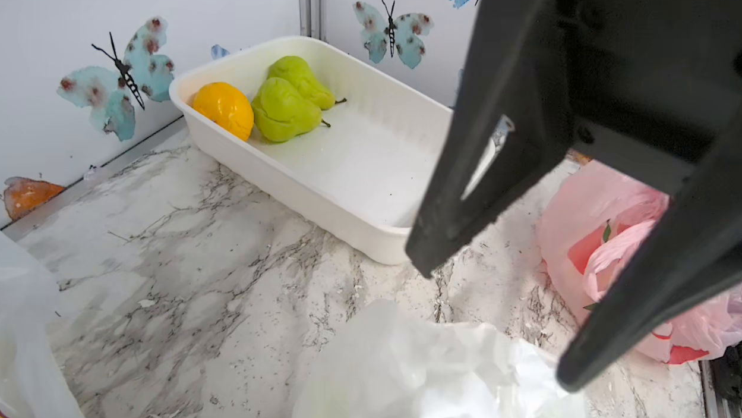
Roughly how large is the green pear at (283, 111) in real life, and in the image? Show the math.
Real size ≈ 7.0 cm
Edges: (263, 136), (300, 93)
Size in pixels = √((300 − 263)² + (136 − 93)²) = 57 px
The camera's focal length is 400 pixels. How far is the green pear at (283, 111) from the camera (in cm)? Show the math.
Distance = focal length × real size ÷ size in pixels = 400 × 7.0 ÷ 57 = 49.1 cm
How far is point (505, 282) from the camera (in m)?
0.48
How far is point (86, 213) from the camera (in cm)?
41.2
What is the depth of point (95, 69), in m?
0.43
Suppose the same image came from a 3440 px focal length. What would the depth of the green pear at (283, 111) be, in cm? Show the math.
Distance = focal length × real size ÷ size in pixels = 3440 × 7.0 ÷ 57 = 422.5 cm
